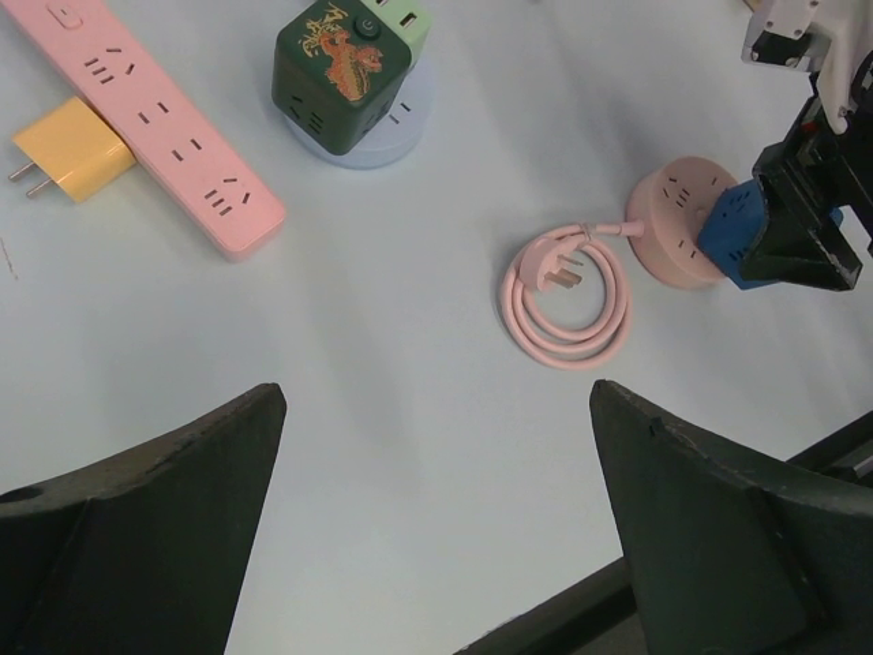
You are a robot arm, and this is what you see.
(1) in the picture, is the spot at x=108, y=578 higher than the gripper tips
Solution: no
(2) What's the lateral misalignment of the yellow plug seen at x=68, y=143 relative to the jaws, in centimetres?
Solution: 20.2 to the left
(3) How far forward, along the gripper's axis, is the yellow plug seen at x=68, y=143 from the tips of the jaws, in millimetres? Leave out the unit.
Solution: 183
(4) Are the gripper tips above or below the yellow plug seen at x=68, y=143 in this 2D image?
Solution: below
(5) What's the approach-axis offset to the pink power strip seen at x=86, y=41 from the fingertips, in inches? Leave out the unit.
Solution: 9.2
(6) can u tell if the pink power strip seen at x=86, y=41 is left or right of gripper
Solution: left
